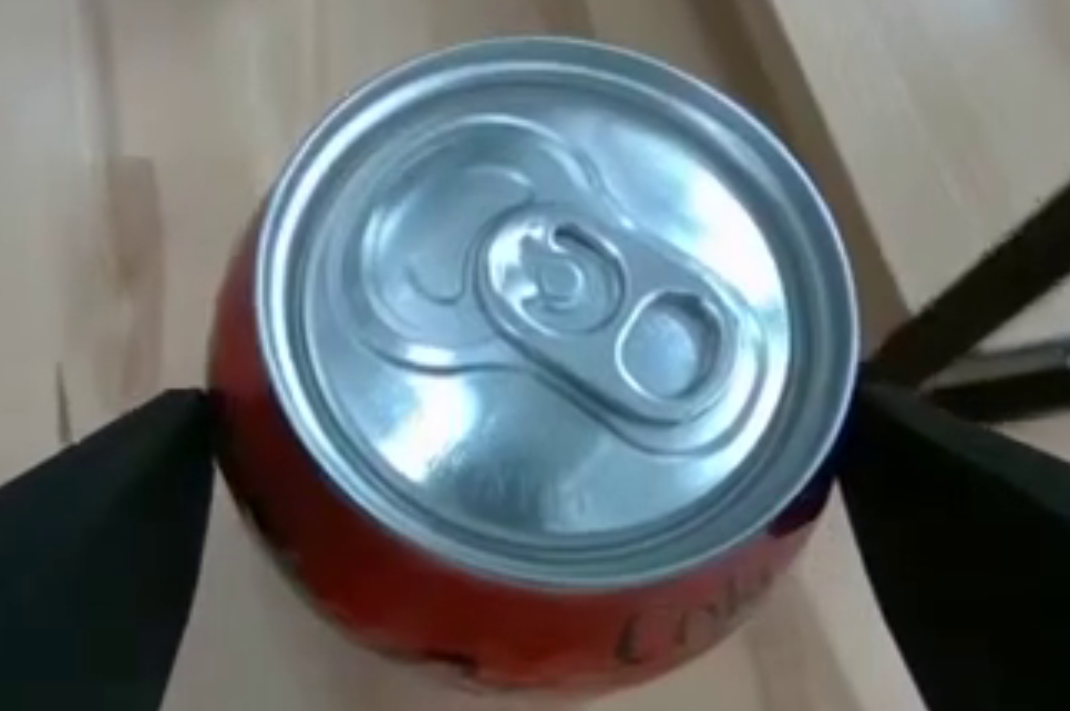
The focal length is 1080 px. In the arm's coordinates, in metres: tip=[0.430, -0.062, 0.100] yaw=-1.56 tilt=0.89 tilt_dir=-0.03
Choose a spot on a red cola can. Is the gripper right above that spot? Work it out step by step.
Red cola can: pixel (539, 350)
Where the gripper would land: (553, 441)
Error right in the picture ≈ -0.004 m
Error up in the picture ≈ 0.001 m
Picture right, in the arm's axes = (cos(yaw), sin(yaw)) = (cos(-1.56), sin(-1.56)) = (0.011, -1.000)
Picture up, in the arm's axes = (-sin(yaw), cos(yaw)) = (1.000, 0.011)
Move = error right × picture right + error up × picture up = -0.004 × (0.011, -1.000) + 0.001 × (1.000, 0.011) = (0.001, 0.004) m
Goal = tip + move = (0.430, -0.062) + (0.001, 0.004) = (0.431, -0.058) m
Distance to move = √(0.001² + 0.004²) = 0.004 m
Lined up (within 0.02 m)? 0.004 < 0.02, so yes
